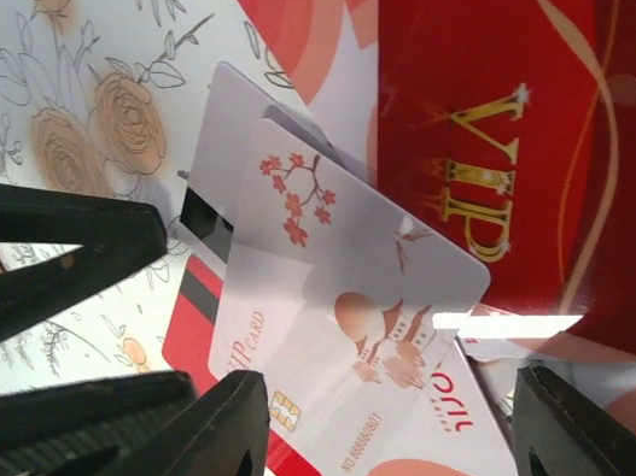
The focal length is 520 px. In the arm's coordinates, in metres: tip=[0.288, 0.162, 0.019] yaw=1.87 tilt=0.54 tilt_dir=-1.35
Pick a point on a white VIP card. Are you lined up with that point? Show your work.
White VIP card: pixel (346, 275)
Where the gripper would land: (428, 359)
Offset right in the picture ~ -0.020 m
Offset up in the picture ~ 0.014 m
Picture right, in the arm's axes = (cos(yaw), sin(yaw)) = (cos(1.87), sin(1.87)) = (-0.295, 0.956)
Picture up, in the arm's axes = (-sin(yaw), cos(yaw)) = (-0.956, -0.295)
Move = offset right * picture right + offset up * picture up = -0.020 * (-0.295, 0.956) + 0.014 * (-0.956, -0.295) = (-0.007, -0.023) m
Target = tip + move = (0.288, 0.162) + (-0.007, -0.023) = (0.281, 0.139) m
Length of the move = sqrt((-0.007)**2 + (-0.023)**2) = 0.024 m
Lined up (within 0.02 m)? 0.024 >= 0.02, so no
